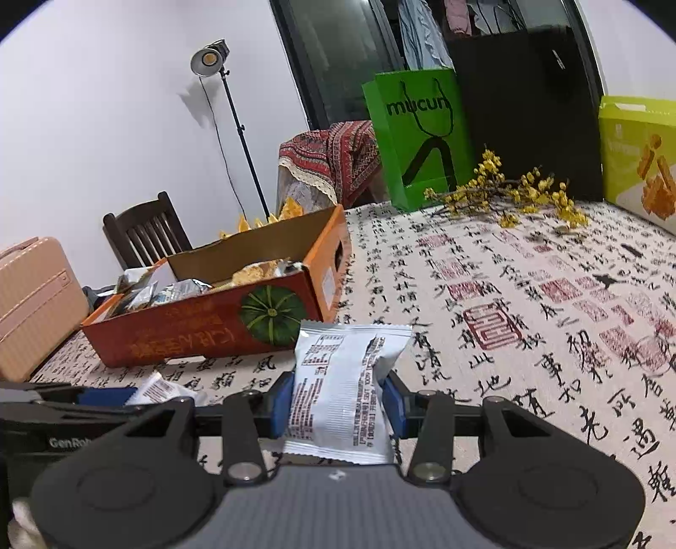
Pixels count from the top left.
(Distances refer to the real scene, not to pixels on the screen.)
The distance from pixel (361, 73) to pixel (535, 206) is 71 inches.
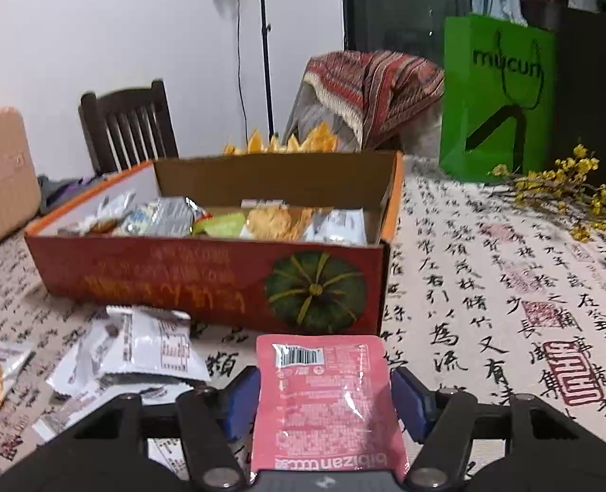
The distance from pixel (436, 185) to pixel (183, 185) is 14 inches.
